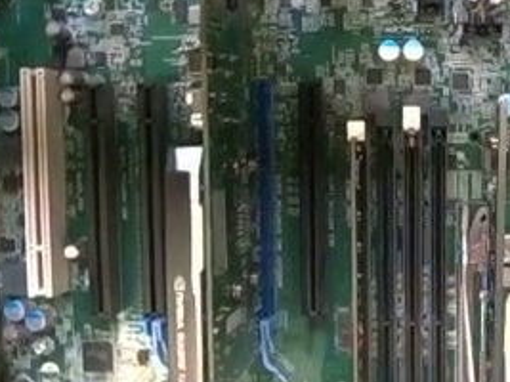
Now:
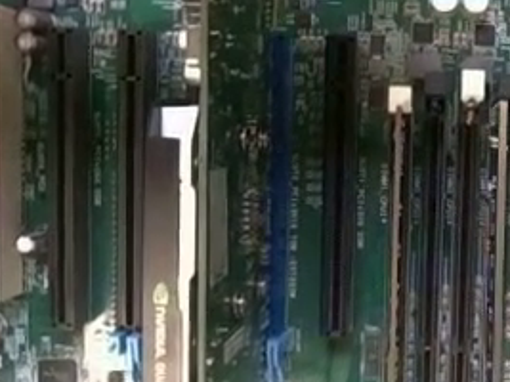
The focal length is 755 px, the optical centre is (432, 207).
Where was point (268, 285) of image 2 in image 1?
[259, 277]
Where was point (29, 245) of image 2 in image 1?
[74, 252]
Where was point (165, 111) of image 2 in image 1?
[178, 151]
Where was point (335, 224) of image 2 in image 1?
[311, 228]
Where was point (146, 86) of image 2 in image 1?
[160, 126]
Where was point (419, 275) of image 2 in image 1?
[378, 267]
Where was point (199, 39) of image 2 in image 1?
[201, 99]
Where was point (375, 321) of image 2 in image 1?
[345, 304]
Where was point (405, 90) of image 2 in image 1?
[360, 124]
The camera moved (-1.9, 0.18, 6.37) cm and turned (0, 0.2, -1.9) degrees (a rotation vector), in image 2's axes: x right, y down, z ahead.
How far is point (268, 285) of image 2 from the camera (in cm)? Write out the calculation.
Match in image 1: (259, 277)
Lens distortion: small
Corrected for the turn = (259, 277) rotated by (0, -0.2, 1.9) degrees = (254, 271)
Parallax in x = 254 − 268 = -14 px
Pixels from centre = 254 − 432 = -178 px
Depth = (focal length × move right − pixels from centre × move ahead) ÷ parallax = (755 × (-1.9) − (-178) × 6.37) ÷ (-14) = (-1434.5 − (-1133.86)) ÷ (-14) = -300.64 ÷ (-14) = 21.5 cm
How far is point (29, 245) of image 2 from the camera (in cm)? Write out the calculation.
Match in image 1: (74, 252)
Lens distortion: small
Corrected for the turn = (74, 252) rotated by (0, -0.2, 1.9) degrees = (69, 240)
Parallax in x = 69 − 29 = 40 px
Pixels from centre = 69 − 432 = -363 px
Depth = (focal length × move right − pixels from centre × move ahead) ÷ parallax = (755 × (-1.9) − (-363) × 6.37) ÷ 40 = (-1434.5 − (-2312.31)) ÷ 40 = 877.81 ÷ 40 = 21.9 cm
